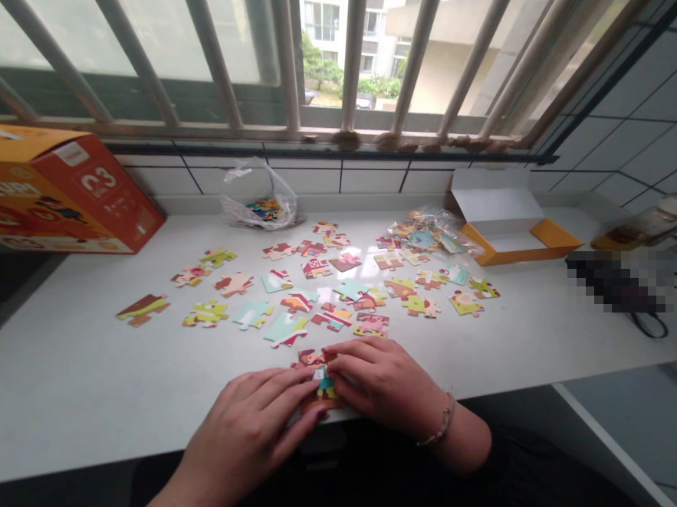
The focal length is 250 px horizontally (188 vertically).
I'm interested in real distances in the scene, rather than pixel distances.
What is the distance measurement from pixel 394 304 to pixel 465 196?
378 mm

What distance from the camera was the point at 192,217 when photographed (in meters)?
0.573

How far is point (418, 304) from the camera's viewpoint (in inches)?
16.41

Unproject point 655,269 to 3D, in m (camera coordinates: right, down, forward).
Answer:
(0.604, 0.039, 0.424)

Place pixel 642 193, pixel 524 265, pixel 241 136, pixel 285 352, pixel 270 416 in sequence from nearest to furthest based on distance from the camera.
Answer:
pixel 270 416 → pixel 285 352 → pixel 241 136 → pixel 524 265 → pixel 642 193

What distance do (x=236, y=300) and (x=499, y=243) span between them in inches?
22.90

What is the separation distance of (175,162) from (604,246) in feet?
3.070

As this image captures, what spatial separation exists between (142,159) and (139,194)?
0.083 m

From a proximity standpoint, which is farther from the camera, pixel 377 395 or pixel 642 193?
pixel 642 193

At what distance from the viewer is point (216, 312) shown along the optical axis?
39.4 cm

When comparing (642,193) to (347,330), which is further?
(642,193)

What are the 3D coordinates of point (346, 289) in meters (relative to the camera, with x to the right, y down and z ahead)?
(0.016, 0.086, 0.436)

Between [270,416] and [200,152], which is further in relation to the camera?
[200,152]

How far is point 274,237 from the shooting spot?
1.758 feet

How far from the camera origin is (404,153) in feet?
1.678

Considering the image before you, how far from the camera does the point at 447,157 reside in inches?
20.91

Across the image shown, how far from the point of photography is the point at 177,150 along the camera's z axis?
0.464 meters

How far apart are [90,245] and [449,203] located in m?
0.755

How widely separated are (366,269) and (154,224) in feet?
1.460

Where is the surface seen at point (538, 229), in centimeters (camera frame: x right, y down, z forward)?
(50.0, -7.8, 57.7)

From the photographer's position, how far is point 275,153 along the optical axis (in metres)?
0.485

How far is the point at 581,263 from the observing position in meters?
0.511

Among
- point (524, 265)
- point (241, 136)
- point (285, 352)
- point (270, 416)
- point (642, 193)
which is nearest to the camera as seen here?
point (270, 416)
